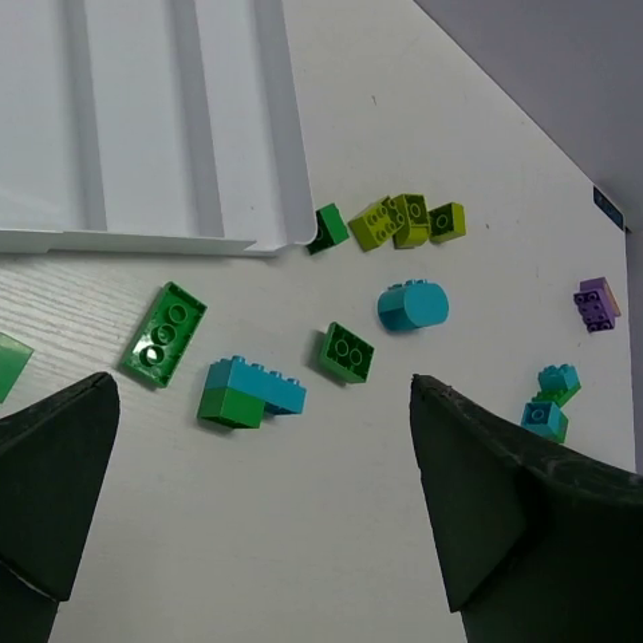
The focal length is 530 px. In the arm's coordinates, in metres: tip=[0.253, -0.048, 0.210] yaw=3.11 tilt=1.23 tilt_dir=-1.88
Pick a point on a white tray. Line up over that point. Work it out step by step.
White tray: pixel (32, 126)
Where the gripper would land: (58, 421)
Error right in the picture: about -0.037 m
Error up in the picture: about 0.176 m
Picture right, in the arm's axes = (cos(yaw), sin(yaw)) = (cos(3.11), sin(3.11)) = (-1.000, 0.032)
Picture up, in the arm's axes = (-sin(yaw), cos(yaw)) = (-0.032, -1.000)
Move = error right * picture right + error up * picture up = -0.037 * (-1.000, 0.032) + 0.176 * (-0.032, -1.000) = (0.031, -0.177) m
Target = tip + move = (0.253, -0.048) + (0.031, -0.177) = (0.284, -0.225) m
Length of the move = sqrt(0.031^2 + (-0.177)^2) = 0.180 m
Lined up before the move (within 0.02 m)? 0.180 >= 0.02, so no
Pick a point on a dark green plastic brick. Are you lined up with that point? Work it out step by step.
Dark green plastic brick: pixel (346, 355)
Where the gripper would land: (58, 421)
Error right in the picture: about 0.209 m
Error up in the picture: about 0.062 m
Picture right, in the arm's axes = (cos(yaw), sin(yaw)) = (cos(3.11), sin(3.11)) = (-1.000, 0.032)
Picture up, in the arm's axes = (-sin(yaw), cos(yaw)) = (-0.032, -1.000)
Move = error right * picture right + error up * picture up = 0.209 * (-1.000, 0.032) + 0.062 * (-0.032, -1.000) = (-0.211, -0.055) m
Target = tip + move = (0.253, -0.048) + (-0.211, -0.055) = (0.042, -0.103) m
Length of the move = sqrt((-0.211)^2 + (-0.055)^2) = 0.218 m
Lined up (within 0.02 m)? 0.218 >= 0.02, so no
